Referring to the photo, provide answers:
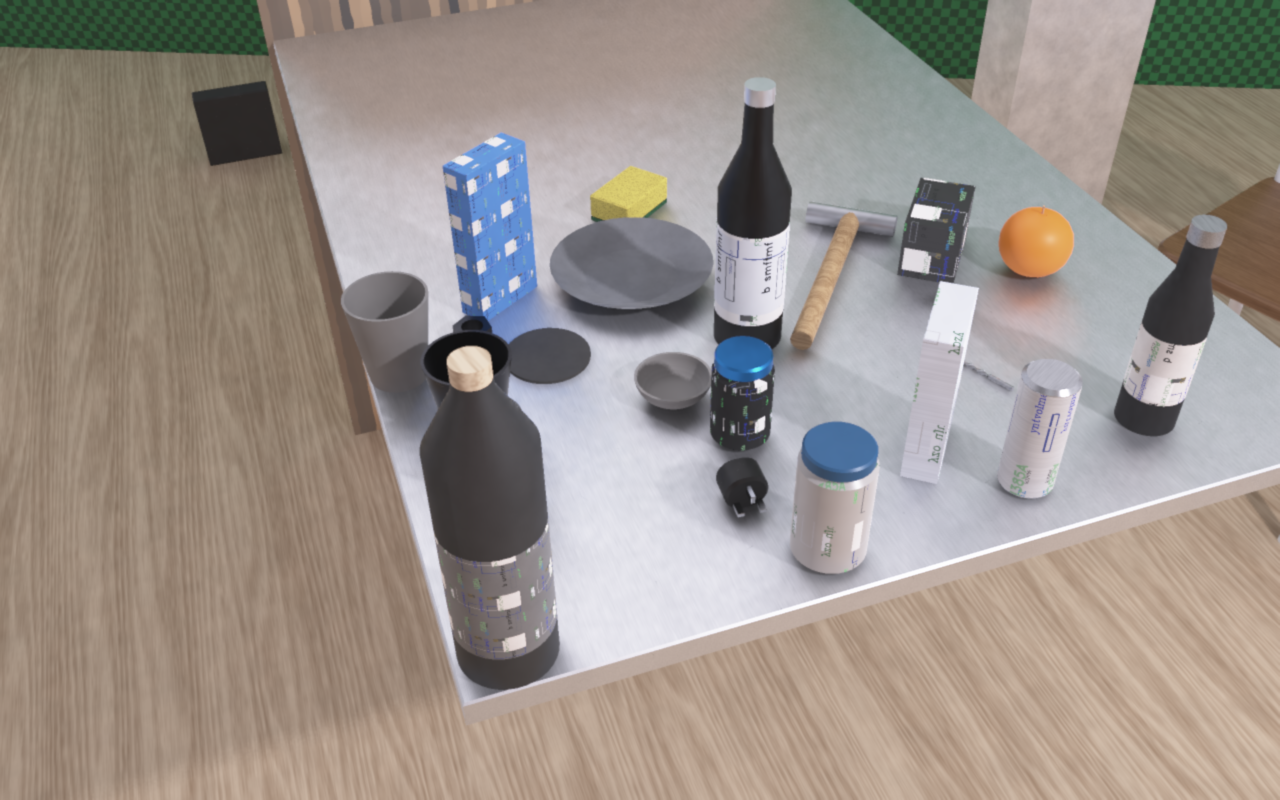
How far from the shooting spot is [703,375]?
4.191 ft

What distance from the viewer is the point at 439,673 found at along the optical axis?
207.0 cm

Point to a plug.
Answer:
[742,484]

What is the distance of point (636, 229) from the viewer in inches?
58.96

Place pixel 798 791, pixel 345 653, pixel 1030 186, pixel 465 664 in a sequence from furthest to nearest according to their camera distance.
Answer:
1. pixel 345 653
2. pixel 798 791
3. pixel 1030 186
4. pixel 465 664

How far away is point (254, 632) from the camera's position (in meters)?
2.14

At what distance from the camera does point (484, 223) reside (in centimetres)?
131.1

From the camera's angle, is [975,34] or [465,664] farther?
[975,34]

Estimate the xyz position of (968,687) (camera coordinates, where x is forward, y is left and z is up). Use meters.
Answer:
(2.030, -0.550, -0.482)

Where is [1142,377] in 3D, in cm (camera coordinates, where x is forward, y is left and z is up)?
(118.5, -49.1, 2.2)

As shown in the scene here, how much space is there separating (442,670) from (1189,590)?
1.34m

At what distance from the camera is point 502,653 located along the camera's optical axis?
3.165 feet

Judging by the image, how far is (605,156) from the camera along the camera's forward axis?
5.488 ft

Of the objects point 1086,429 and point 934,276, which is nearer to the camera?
point 1086,429

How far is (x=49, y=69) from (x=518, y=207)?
3.25 m

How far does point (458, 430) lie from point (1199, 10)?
3444mm

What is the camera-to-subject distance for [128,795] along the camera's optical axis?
6.234 ft

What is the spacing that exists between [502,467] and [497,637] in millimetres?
175
